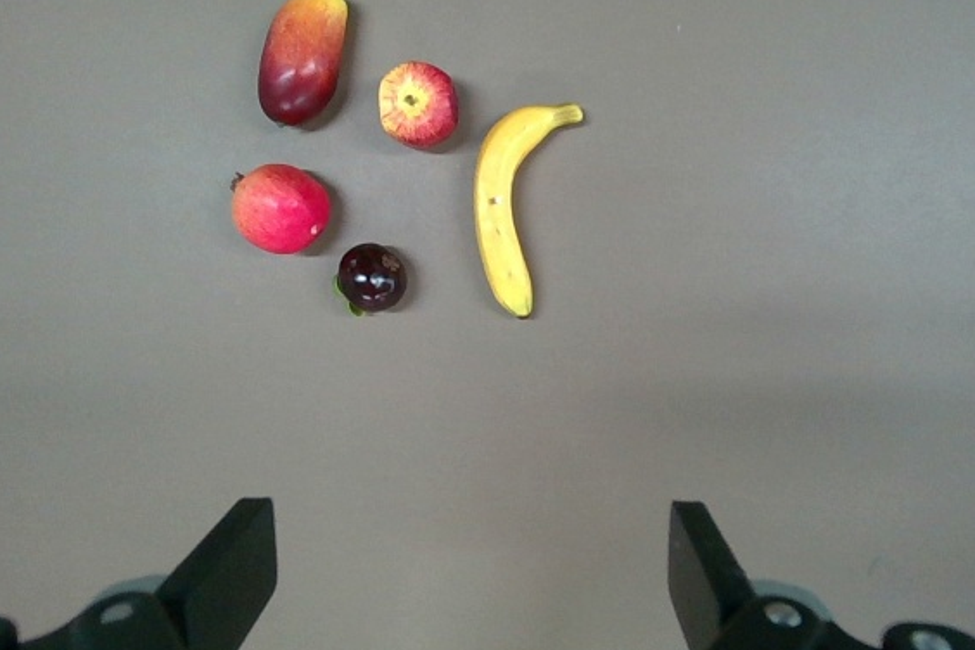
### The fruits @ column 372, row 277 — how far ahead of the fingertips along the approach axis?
0.414 m along the approach axis.

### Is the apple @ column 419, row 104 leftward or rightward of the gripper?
The answer is left.

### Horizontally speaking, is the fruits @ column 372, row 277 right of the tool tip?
no

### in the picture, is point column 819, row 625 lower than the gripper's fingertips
Yes.

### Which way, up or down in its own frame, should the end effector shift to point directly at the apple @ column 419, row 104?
In the gripper's frame, pointing straight at the apple @ column 419, row 104 requires the gripper to move up.

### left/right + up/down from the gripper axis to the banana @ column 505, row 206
It's 0.003 m right and 0.091 m up in the gripper's frame.

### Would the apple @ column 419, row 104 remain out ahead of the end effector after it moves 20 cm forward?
yes

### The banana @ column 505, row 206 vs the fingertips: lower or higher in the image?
In the image, the banana @ column 505, row 206 appears higher than the fingertips.

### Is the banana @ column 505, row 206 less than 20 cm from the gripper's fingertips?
no

